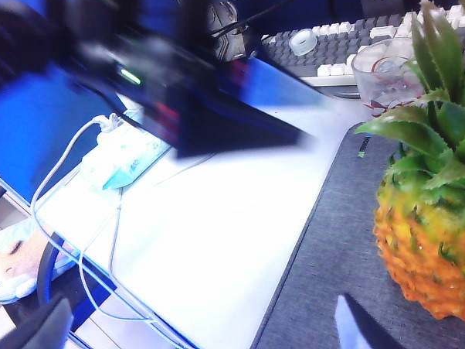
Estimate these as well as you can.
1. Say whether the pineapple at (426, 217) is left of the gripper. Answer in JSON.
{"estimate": false}
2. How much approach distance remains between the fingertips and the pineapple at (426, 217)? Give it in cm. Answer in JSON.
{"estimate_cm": 10.1}
